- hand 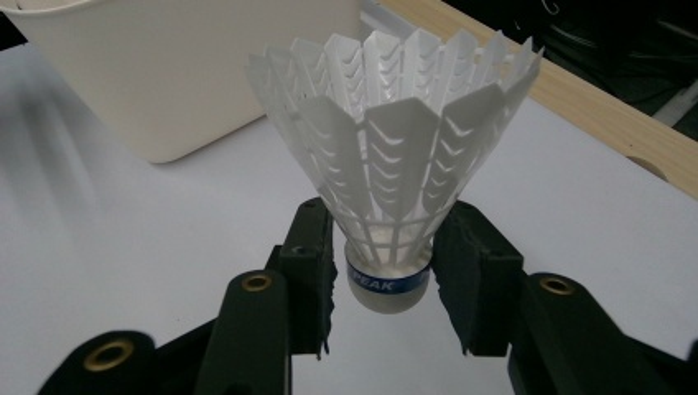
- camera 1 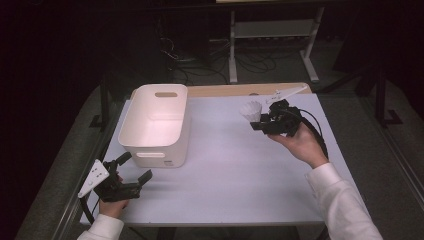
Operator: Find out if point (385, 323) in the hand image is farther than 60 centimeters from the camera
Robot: nope
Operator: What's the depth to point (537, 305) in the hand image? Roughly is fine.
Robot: 6 centimeters
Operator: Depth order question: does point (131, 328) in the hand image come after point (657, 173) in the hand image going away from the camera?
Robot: nope
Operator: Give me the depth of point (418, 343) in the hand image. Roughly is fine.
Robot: 23 centimeters
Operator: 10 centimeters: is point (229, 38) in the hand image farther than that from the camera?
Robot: yep
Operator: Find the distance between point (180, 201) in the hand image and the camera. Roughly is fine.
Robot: 29 centimeters
